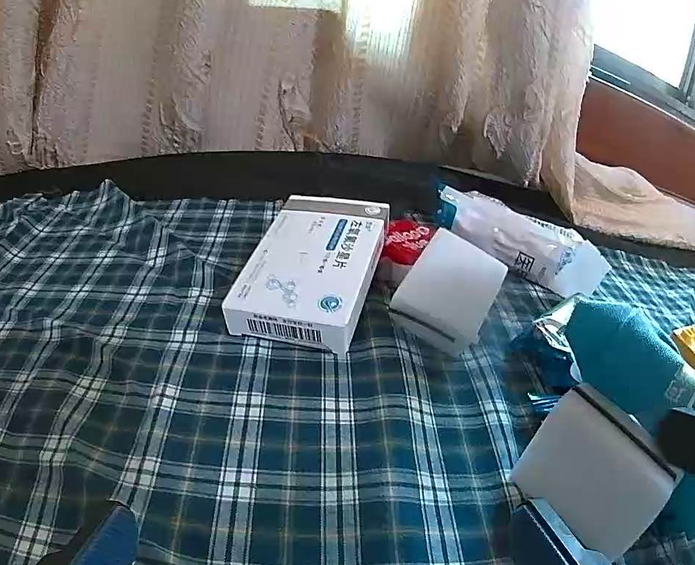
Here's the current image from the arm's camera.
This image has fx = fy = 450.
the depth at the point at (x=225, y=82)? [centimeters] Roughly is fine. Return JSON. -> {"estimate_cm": 40}
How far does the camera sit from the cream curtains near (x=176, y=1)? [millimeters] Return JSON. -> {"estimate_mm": 319}
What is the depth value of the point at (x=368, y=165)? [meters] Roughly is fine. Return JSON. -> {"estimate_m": 0.45}
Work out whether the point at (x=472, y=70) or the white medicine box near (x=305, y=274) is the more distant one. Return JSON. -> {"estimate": "point at (x=472, y=70)"}
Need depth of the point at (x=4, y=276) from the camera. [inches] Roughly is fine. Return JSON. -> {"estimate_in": 10}
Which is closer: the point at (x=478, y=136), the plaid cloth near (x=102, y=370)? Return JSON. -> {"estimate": "plaid cloth near (x=102, y=370)"}
